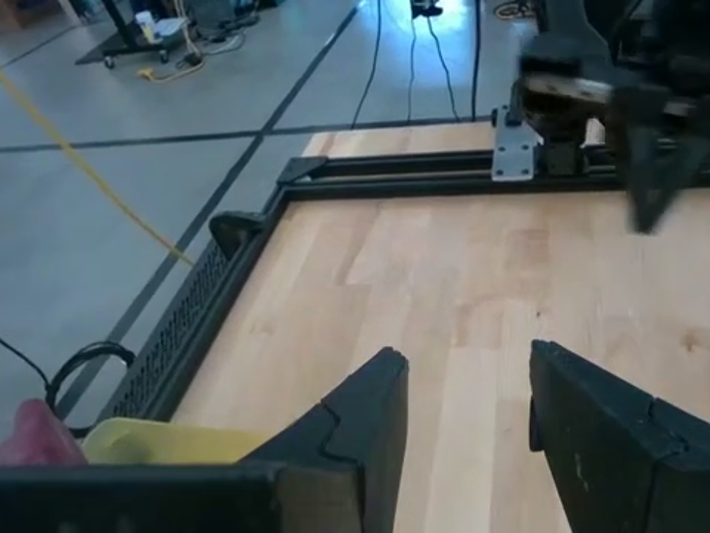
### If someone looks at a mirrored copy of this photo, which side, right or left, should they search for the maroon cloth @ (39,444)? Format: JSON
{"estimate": "right"}

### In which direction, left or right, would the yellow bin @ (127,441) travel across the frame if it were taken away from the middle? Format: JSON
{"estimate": "left"}

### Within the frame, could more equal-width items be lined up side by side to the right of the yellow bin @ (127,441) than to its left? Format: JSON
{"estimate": "yes"}

